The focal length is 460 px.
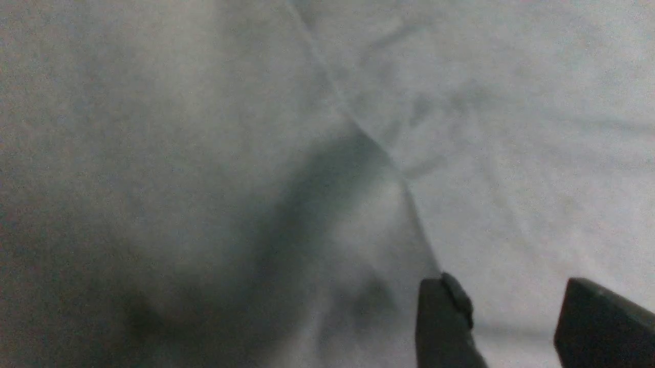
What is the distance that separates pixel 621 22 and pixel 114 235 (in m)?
0.205

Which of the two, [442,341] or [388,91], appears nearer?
[442,341]

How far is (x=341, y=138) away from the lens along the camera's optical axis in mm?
153

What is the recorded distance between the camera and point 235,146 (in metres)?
0.143

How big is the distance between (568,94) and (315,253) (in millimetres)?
117

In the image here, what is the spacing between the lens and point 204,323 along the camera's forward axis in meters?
0.140

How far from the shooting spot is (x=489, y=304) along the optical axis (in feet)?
0.563

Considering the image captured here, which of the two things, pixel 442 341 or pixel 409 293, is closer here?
pixel 442 341

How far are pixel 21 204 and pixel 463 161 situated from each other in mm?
139

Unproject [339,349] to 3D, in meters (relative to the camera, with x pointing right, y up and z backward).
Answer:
(0.001, -0.052, -0.153)

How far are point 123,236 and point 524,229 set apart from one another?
0.457 feet

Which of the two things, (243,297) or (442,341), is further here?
(243,297)

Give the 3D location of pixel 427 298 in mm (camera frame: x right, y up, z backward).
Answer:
(19, -23, -99)

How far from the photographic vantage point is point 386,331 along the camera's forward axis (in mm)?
157

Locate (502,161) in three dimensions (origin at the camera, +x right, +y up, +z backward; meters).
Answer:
(0.062, 0.011, -0.173)

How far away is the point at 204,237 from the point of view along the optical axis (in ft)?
0.462

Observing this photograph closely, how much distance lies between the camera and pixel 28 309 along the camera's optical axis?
0.127 metres

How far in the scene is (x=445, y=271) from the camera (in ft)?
0.545

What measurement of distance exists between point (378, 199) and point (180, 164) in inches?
2.55

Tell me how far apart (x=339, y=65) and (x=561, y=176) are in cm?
9.8

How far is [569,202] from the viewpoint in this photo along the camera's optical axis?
0.183m
